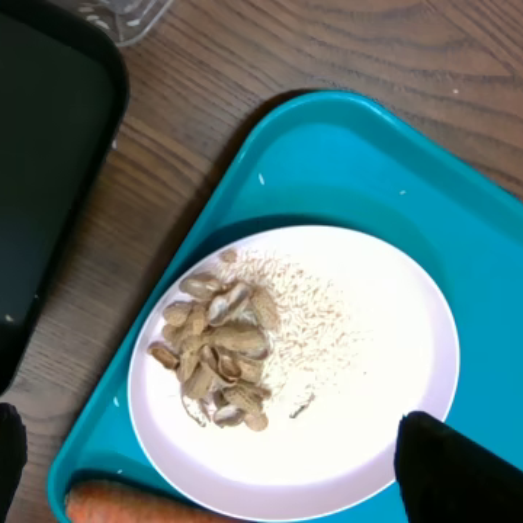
Along the approach direction, how far must the gripper still advance to reach the white plate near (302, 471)? Answer in inches. A rough figure will do. Write numbers in words.
Answer: Five inches.
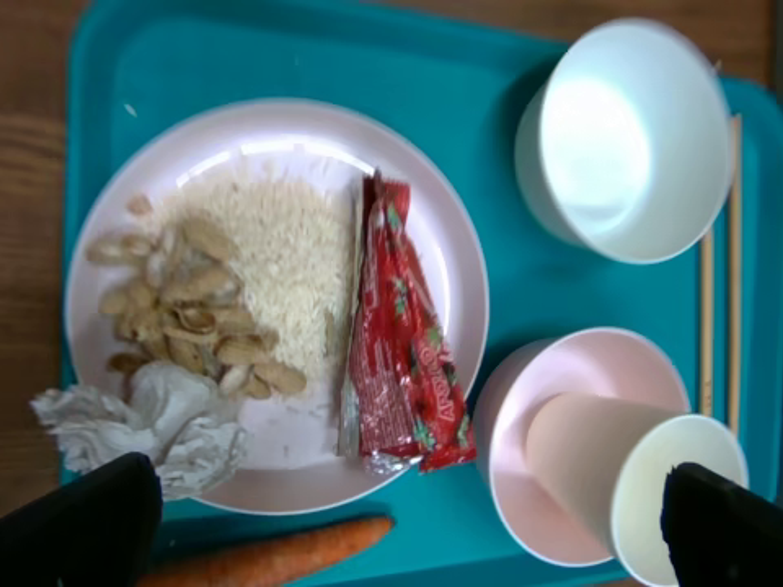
Along the approach direction, how far must the gripper still advance to reach the tray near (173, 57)? Answer in inches. A rough figure will do. Write numbers in words.
Answer: Seven inches.
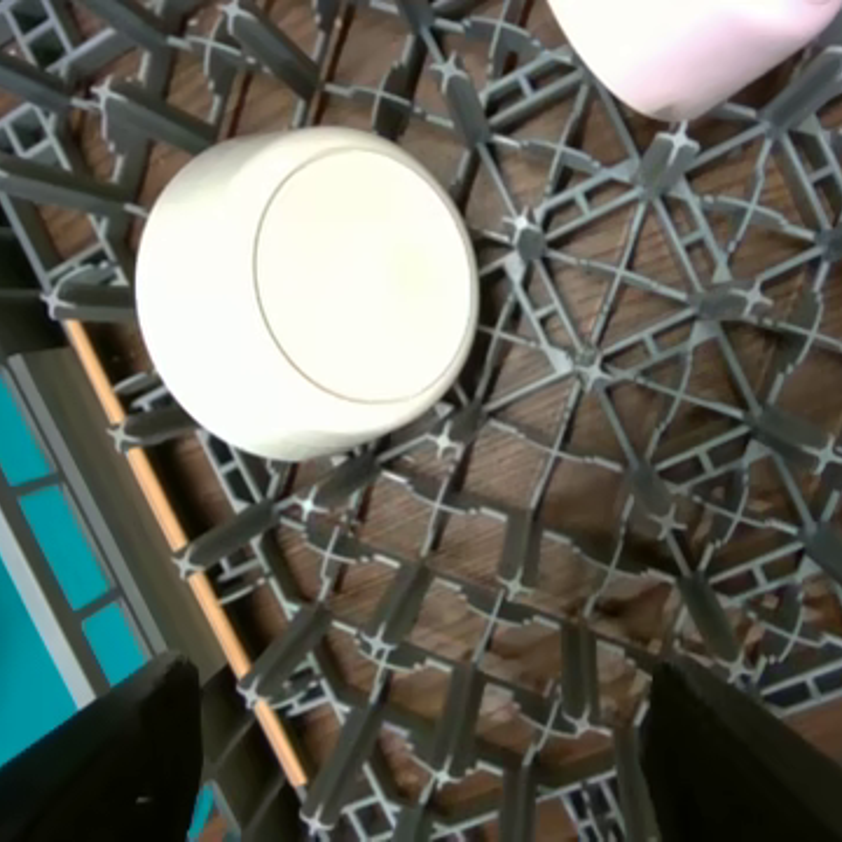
Along the approach direction, how far must the gripper still advance to reach the white cup near (305, 256)? Answer in inches. A rough figure will do. Write numbers in words.
Answer: Six inches.
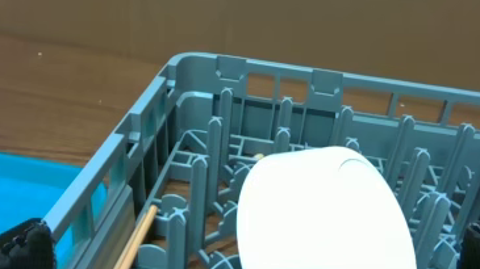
Along the approach direction, how far must the gripper still advance to reach the white cup near (321, 227)? Answer in inches. A rough figure will do. Write numbers in words.
Answer: Three inches.
